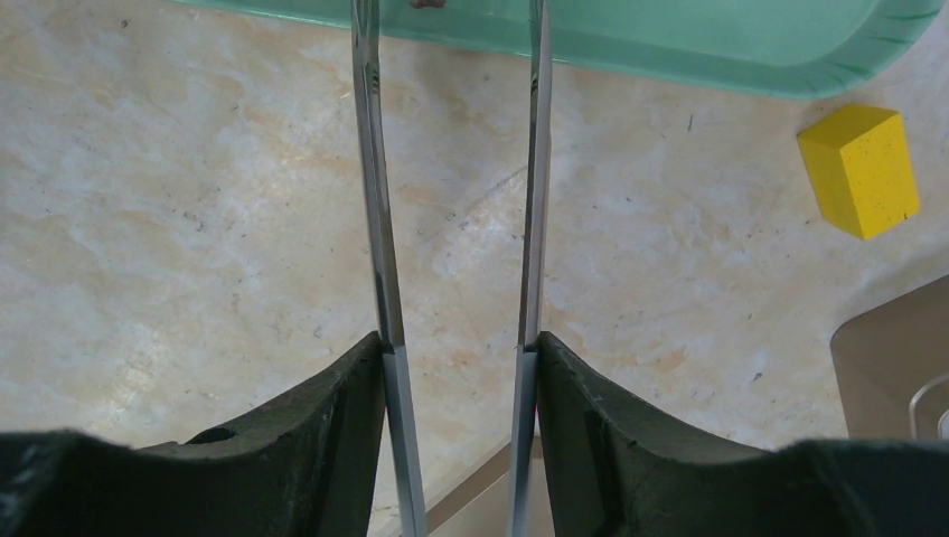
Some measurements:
Q1. Would cropping away the right half of this picture keep the yellow block at (855, 150) in view?
A1. No.

Q2. Would the yellow block at (855, 150) be on the left or right hand side of a person facing the camera head-on?
A2. Left.

